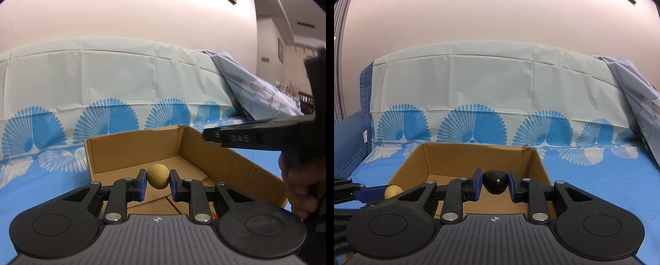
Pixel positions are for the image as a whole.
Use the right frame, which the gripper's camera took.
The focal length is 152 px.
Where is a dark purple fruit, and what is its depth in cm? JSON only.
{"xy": [495, 181], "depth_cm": 12.3}
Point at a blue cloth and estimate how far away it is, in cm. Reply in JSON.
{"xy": [599, 183], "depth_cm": 39.5}
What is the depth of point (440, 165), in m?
0.384
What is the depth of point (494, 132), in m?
0.596
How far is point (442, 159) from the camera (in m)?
0.374
